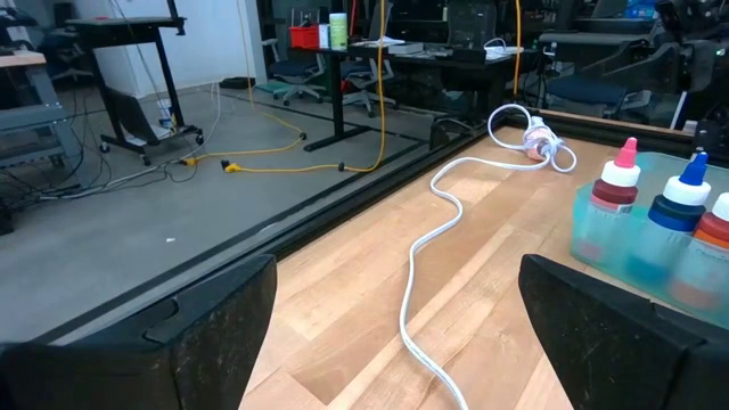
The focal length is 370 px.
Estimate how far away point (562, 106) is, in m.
2.674
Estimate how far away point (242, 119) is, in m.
3.609
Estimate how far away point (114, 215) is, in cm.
201.7
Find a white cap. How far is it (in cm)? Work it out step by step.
Position in the image: (621, 177)
Edge pixels: (603, 171), (638, 178)
Span in pixels = √((638 - 603)² + (178 - 171)²) = 36 px
Real span ≈ 2.9 cm
Depth = focal length · real span / span in pixels = 370 · 2.9 / 36 = 29.8 cm
